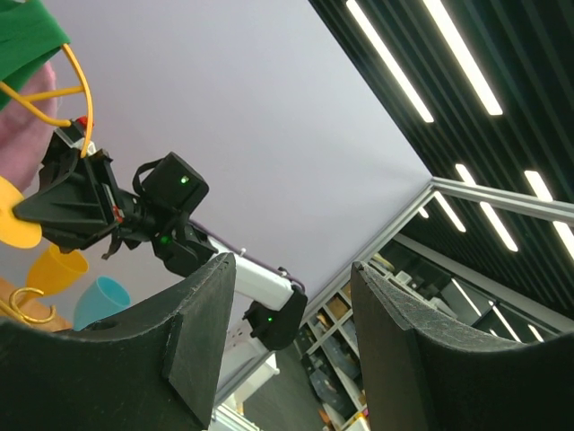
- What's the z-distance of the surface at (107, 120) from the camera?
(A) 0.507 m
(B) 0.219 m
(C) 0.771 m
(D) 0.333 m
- C
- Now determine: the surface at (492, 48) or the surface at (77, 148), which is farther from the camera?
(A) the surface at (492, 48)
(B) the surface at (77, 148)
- A
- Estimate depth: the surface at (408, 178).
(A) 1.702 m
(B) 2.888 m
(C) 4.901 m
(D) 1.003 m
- D
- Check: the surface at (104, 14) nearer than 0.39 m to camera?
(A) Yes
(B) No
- B
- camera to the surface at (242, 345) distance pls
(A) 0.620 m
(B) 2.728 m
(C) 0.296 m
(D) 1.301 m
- A
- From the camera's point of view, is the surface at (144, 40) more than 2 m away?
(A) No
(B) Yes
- A
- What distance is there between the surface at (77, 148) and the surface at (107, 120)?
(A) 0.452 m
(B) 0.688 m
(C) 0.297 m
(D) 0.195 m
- A
